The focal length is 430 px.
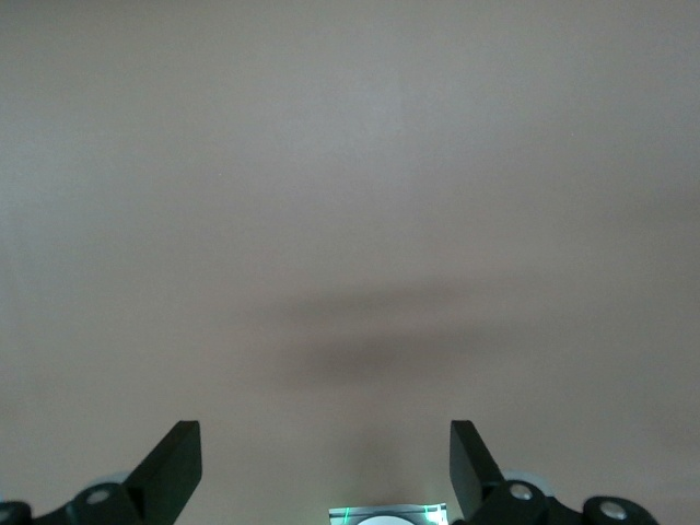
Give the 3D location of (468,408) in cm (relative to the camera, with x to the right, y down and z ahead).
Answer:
(17.7, 21.6, 64.7)

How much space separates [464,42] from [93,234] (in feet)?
1.960

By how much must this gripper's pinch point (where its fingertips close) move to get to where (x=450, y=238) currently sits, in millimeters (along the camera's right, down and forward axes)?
(147, -102, 437)

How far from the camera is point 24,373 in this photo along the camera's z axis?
68.9 cm

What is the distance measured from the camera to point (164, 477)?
12.1cm

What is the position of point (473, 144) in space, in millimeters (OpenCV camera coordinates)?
(163, -166, 575)

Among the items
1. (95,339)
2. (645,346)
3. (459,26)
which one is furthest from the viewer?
(95,339)

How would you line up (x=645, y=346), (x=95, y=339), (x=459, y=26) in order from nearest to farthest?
(x=459, y=26), (x=645, y=346), (x=95, y=339)

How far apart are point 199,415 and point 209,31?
57.2cm

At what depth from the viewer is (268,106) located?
583mm

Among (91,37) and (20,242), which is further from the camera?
(20,242)

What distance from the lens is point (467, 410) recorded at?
64.8 cm

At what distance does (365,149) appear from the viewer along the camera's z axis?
586 millimetres

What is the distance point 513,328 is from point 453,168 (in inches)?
9.76

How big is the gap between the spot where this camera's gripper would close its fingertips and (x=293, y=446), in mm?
571

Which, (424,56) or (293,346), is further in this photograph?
(293,346)

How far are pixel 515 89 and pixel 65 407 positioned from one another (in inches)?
33.37

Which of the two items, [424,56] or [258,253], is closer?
[424,56]

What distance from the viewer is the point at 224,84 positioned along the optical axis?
581 mm

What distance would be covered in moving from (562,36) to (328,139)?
0.330 meters

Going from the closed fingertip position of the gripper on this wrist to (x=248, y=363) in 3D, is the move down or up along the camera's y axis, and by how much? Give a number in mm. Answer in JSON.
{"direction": "down", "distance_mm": 88}

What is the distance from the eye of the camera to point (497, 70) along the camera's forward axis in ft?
1.820

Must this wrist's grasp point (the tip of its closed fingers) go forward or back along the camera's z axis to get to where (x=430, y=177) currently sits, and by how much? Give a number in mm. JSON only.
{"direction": "forward", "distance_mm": 423}

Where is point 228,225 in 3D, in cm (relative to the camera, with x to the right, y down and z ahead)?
(-18.3, -6.1, 61.9)

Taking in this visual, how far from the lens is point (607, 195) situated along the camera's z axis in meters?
0.575

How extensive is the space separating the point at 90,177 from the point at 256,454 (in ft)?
1.636

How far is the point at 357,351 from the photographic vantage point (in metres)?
0.643
